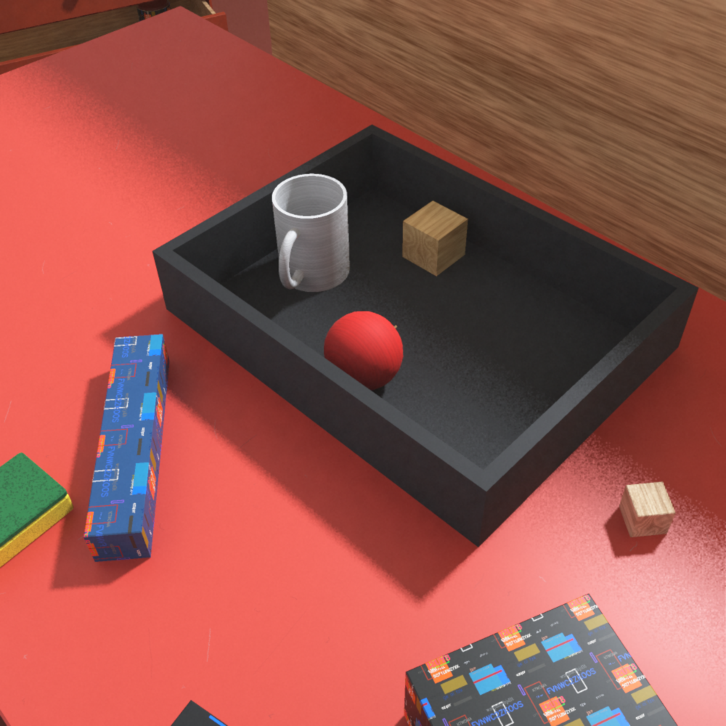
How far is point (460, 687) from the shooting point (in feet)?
1.76

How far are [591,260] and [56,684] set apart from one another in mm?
580

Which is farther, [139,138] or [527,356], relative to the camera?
[139,138]

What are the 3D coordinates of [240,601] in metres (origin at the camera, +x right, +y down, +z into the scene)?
(-0.092, 0.178, 0.654)

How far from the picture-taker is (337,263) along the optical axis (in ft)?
2.87

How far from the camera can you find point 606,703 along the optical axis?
1.729 feet

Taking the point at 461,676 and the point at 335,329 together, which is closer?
the point at 461,676

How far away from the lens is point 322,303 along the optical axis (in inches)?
34.45

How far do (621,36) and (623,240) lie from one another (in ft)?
0.88

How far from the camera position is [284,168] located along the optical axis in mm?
1044

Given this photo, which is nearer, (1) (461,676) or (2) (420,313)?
(1) (461,676)

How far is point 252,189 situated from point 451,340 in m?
0.33

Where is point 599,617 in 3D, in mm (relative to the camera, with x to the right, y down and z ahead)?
(153, 165, 566)

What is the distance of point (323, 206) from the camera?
89.2 cm

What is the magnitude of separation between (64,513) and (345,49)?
94.7cm

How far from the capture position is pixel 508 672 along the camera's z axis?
0.54m

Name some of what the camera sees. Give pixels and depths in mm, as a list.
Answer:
- mug [311,235]: 835 mm
- box [128,451]: 707 mm

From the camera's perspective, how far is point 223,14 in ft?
6.08
